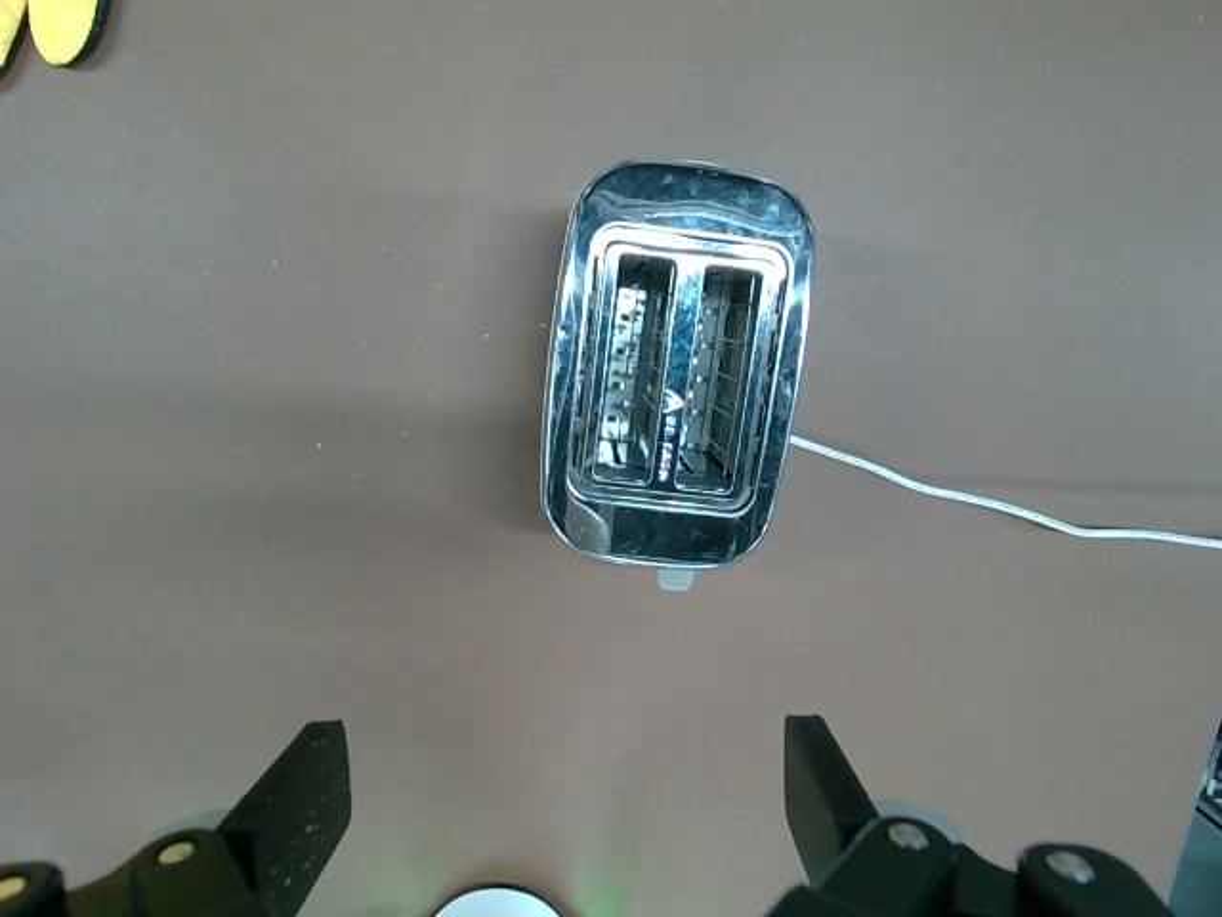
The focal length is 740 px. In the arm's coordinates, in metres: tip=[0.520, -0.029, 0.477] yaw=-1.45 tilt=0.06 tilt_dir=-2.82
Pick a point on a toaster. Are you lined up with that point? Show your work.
Toaster: pixel (678, 411)
Going straight down, the gripper lands at: (587, 473)
Gap right in the picture ≈ 0.057 m
Gap up in the picture ≈ 0.037 m
Picture right, in the arm's axes = (cos(yaw), sin(yaw)) = (cos(-1.45), sin(-1.45)) = (0.121, -0.993)
Picture up, in the arm's axes = (-sin(yaw), cos(yaw)) = (0.993, 0.121)
Move = gap right * picture right + gap up * picture up = 0.057 * (0.121, -0.993) + 0.037 * (0.993, 0.121) = (0.044, -0.052) m
Goal = tip + move = (0.520, -0.029) + (0.044, -0.052) = (0.564, -0.081) m
Length of the move = sqrt(0.044^2 + (-0.052)^2) = 0.068 m
Lined up (within 0.02 m)? 0.068 >= 0.02, so no
